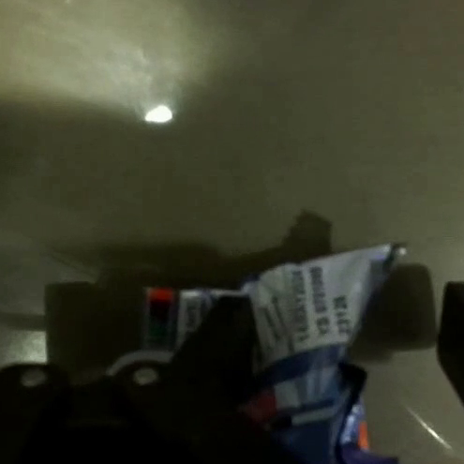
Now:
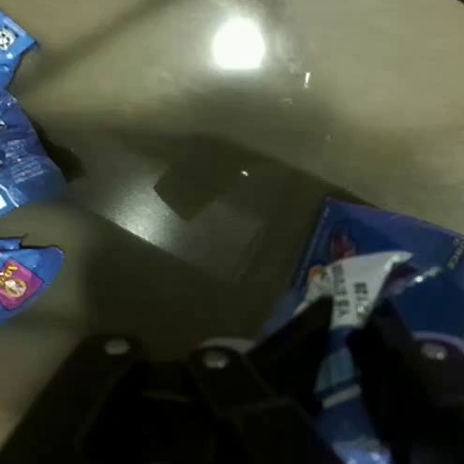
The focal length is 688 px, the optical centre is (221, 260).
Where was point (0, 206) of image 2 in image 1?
out of view
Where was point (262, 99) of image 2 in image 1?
hidden
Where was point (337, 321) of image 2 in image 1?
on the gripper
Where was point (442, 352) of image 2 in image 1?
on the gripper
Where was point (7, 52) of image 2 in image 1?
out of view
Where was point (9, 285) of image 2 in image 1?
out of view
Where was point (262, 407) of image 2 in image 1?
on the gripper
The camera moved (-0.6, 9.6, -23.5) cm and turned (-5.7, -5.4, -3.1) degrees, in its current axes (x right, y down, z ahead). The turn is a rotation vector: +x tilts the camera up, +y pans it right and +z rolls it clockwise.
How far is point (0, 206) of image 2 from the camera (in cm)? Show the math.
In image 1: out of view, so can't triangulate
Depth ~ 38.5 cm
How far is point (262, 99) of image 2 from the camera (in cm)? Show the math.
In image 1: hidden, so can't triangulate
Depth ~ 40.3 cm
